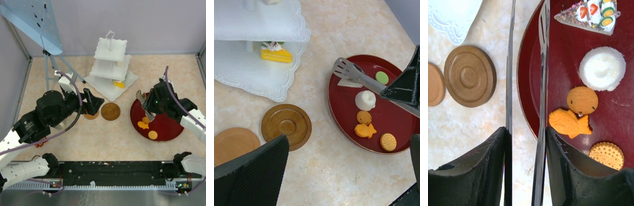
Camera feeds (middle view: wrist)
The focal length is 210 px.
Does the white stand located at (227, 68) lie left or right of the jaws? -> left
